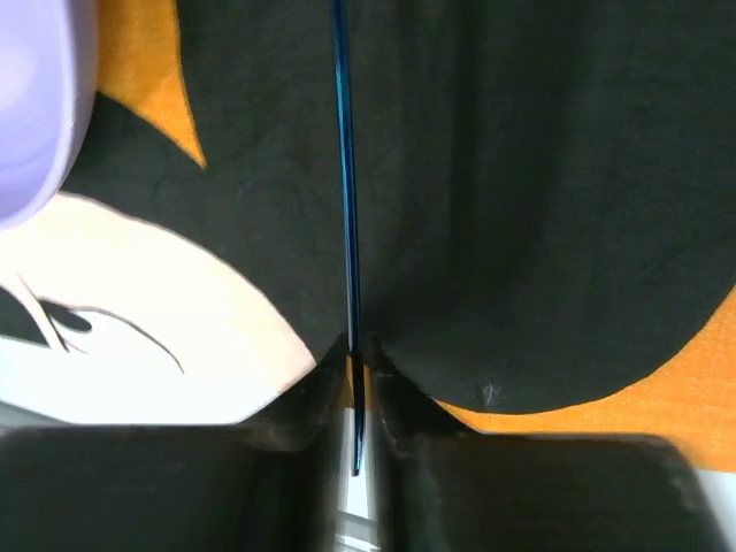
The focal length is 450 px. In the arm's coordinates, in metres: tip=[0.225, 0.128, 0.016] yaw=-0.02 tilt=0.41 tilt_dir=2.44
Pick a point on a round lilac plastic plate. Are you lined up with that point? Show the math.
Round lilac plastic plate: pixel (47, 37)
Where the gripper would land: (361, 330)
Gap right in the picture ≈ -0.086 m
Gap up in the picture ≈ 0.085 m
Picture right, in the arm's axes = (cos(yaw), sin(yaw)) = (cos(-0.02), sin(-0.02)) = (1.000, -0.020)
Picture up, in the arm's axes = (-sin(yaw), cos(yaw)) = (0.020, 1.000)
Move = gap right × picture right + gap up × picture up = -0.086 × (1.000, -0.020) + 0.085 × (0.020, 1.000) = (-0.084, 0.087) m
New position = tip + move = (0.225, 0.128) + (-0.084, 0.087) = (0.141, 0.215) m
Length of the move = √((-0.084)² + 0.087²) = 0.121 m
Lined up (within 0.02 m)? 0.121 ≥ 0.02, so no
